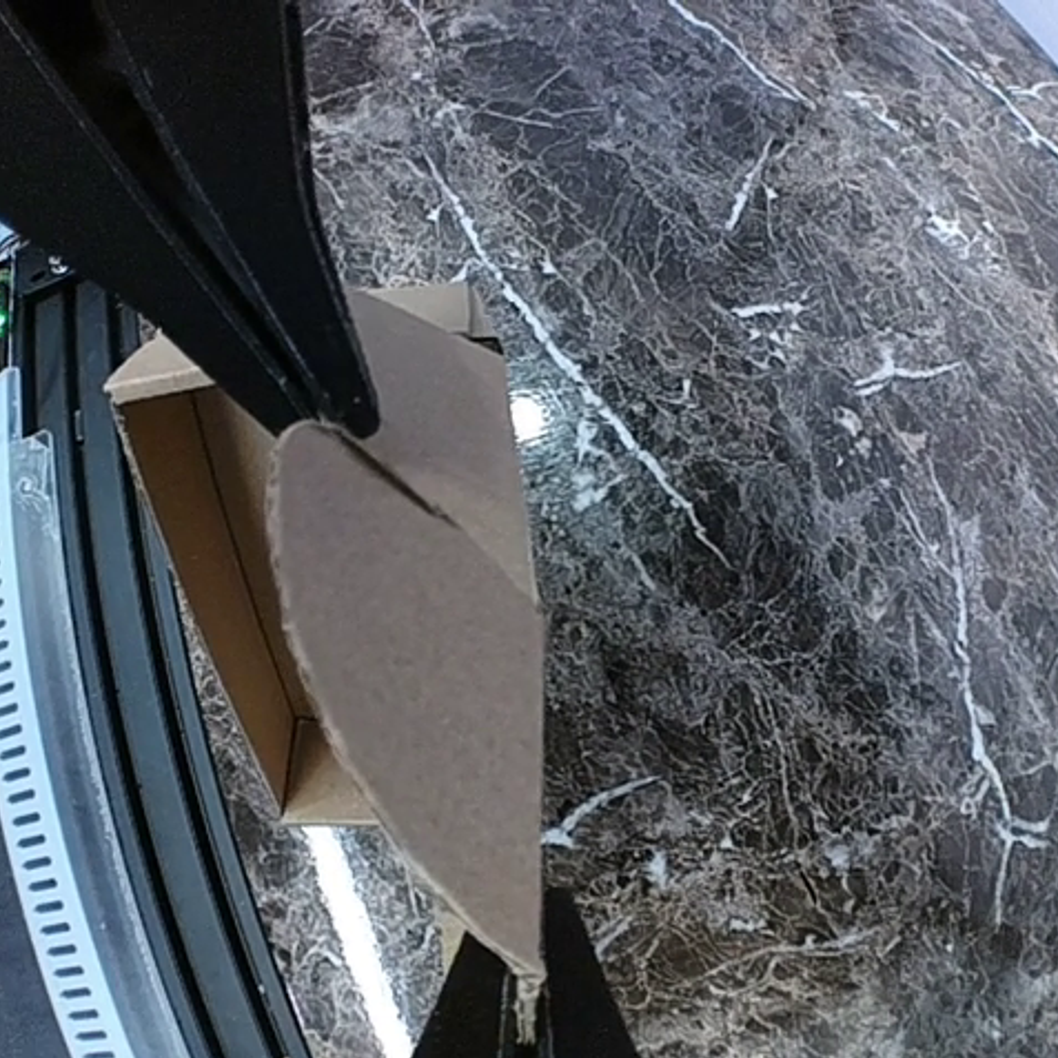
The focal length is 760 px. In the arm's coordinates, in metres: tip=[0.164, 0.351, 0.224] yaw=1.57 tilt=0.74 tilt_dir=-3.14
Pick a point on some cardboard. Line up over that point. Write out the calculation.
Cardboard: pixel (371, 622)
Going straight down, the gripper lands at: (531, 814)
Gap right in the picture ≈ -0.013 m
Gap up in the picture ≈ 0.035 m
Picture right, in the arm's axes = (cos(yaw), sin(yaw)) = (cos(1.57), sin(1.57)) = (0.001, 1.000)
Picture up, in the arm's axes = (-sin(yaw), cos(yaw)) = (-1.000, 0.001)
Move = gap right × picture right + gap up × picture up = -0.013 × (0.001, 1.000) + 0.035 × (-1.000, 0.001) = (-0.035, -0.013) m
Goal = tip + move = (0.164, 0.351) + (-0.035, -0.013) = (0.129, 0.338) m
Length of the move = √((-0.035)² + (-0.013)²) = 0.037 m
Already lined up (within 0.02 m)? 0.037 ≥ 0.02, so no
